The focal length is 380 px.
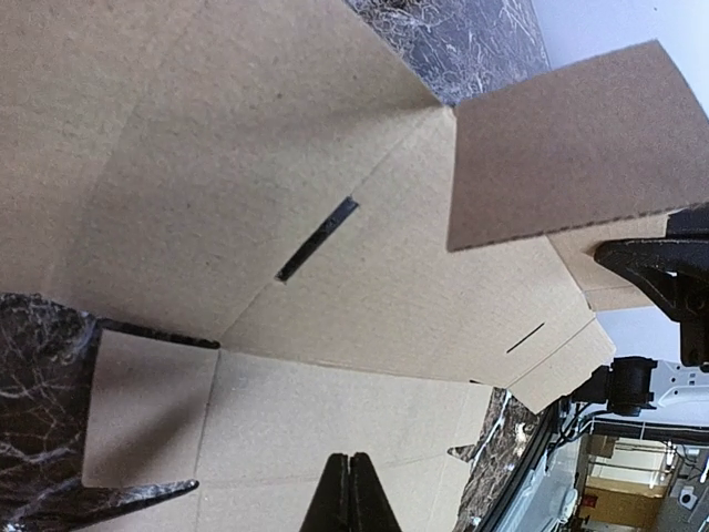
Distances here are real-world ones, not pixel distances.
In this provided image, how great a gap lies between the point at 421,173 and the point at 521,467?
1.334ft

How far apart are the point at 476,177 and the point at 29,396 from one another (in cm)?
11.8

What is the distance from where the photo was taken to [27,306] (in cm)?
7.3

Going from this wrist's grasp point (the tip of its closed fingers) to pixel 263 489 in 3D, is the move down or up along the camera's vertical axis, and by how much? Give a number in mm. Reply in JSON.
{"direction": "down", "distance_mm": 29}

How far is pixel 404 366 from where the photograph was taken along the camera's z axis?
17.4cm

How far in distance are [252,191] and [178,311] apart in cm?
4.2

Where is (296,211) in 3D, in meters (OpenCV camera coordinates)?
(-0.011, -0.013, 0.086)

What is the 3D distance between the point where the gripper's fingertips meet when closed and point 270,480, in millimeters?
53

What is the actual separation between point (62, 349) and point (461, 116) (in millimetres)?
113

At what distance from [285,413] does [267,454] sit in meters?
0.017

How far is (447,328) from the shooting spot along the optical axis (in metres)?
0.159

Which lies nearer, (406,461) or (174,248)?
(174,248)

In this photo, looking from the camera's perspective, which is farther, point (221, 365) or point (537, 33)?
point (537, 33)

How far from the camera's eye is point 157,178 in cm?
6.8

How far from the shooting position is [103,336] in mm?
87

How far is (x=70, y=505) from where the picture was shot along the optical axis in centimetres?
7.5

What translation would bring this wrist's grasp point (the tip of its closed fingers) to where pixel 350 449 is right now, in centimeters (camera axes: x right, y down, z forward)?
(0.0, 2.7, 6.5)

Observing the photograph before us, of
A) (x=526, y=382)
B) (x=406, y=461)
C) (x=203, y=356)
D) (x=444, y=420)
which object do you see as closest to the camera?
(x=203, y=356)

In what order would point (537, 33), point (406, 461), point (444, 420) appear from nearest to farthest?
point (406, 461) < point (444, 420) < point (537, 33)

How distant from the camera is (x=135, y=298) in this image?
0.088m

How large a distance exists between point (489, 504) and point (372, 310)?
0.970 ft

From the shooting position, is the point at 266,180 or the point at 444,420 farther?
the point at 444,420

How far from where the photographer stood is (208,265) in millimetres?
89

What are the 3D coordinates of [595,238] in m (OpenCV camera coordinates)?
(0.099, -0.011, 0.128)

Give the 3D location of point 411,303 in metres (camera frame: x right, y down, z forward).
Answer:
(0.024, 0.013, 0.134)

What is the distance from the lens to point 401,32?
0.192 m

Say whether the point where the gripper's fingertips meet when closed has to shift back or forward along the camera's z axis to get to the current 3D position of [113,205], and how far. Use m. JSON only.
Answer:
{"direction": "back", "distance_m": 0.024}
